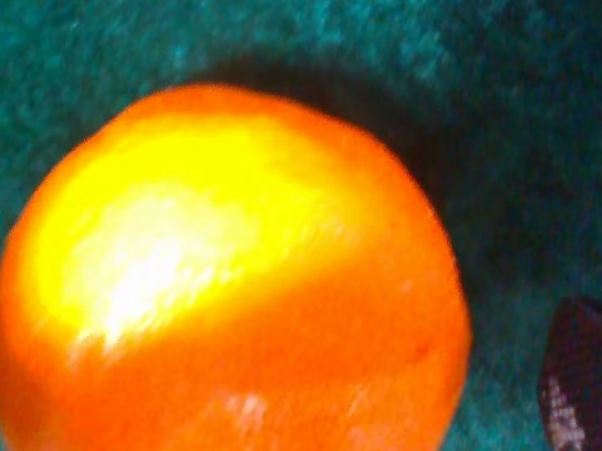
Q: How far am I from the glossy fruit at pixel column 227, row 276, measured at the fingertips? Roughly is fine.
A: 3 cm, roughly.
